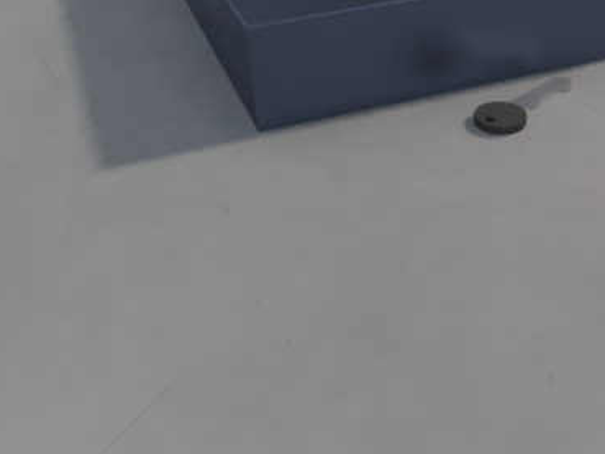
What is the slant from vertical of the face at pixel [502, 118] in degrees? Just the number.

89

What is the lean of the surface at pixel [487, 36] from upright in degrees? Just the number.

0

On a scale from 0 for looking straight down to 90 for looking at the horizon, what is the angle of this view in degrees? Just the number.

53

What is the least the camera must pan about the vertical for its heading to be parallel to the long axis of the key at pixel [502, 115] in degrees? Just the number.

45

